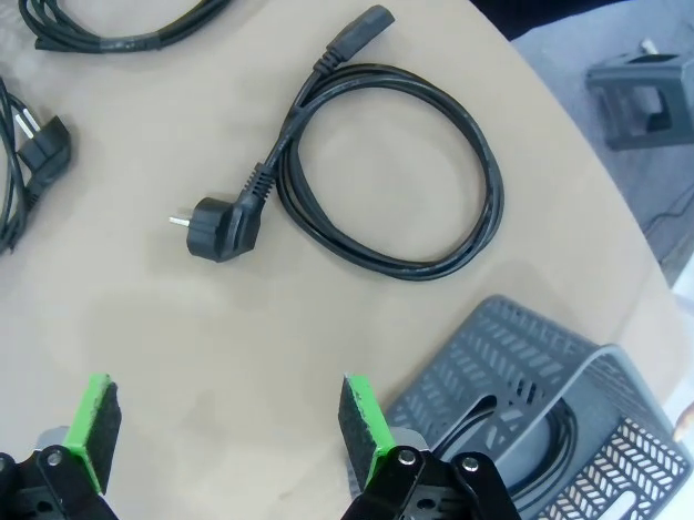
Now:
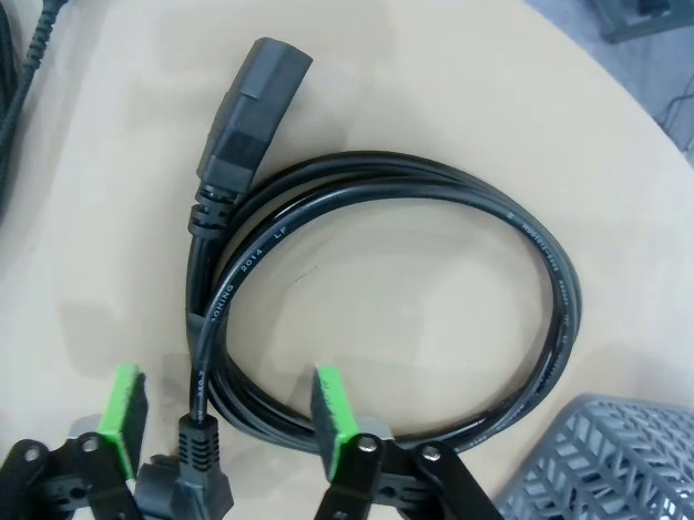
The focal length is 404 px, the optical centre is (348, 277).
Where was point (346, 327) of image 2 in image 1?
[421, 124]
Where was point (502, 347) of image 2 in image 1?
[507, 164]
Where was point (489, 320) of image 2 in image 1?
[503, 145]
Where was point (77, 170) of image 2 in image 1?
out of view
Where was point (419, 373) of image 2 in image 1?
[454, 166]
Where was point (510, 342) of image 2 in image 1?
[512, 162]
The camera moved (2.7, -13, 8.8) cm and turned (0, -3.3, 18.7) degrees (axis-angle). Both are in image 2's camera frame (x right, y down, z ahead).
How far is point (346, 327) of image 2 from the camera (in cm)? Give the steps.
In image 1: (421, 124)
Lens distortion: too large to triangulate
Estimated depth ≈ 15.5 cm
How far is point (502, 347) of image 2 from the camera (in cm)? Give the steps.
In image 1: (507, 164)
Lens distortion: too large to triangulate
Estimated depth ≈ 14.6 cm
